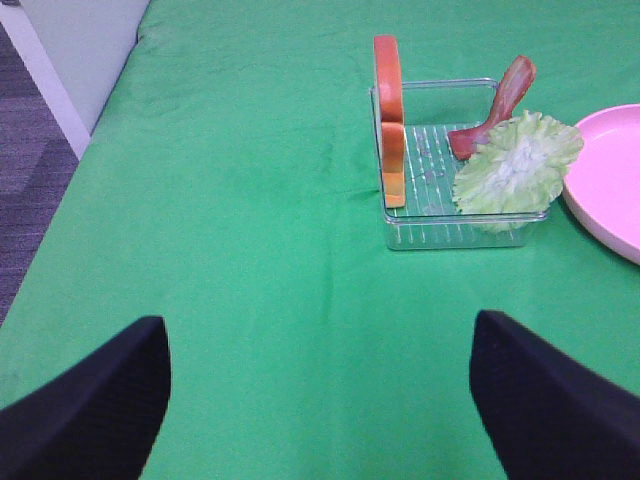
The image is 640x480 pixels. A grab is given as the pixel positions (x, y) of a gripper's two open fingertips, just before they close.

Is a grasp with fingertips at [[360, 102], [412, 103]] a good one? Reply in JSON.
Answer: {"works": true}

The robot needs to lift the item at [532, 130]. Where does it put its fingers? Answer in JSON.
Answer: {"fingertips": [[442, 176], [466, 247]]}

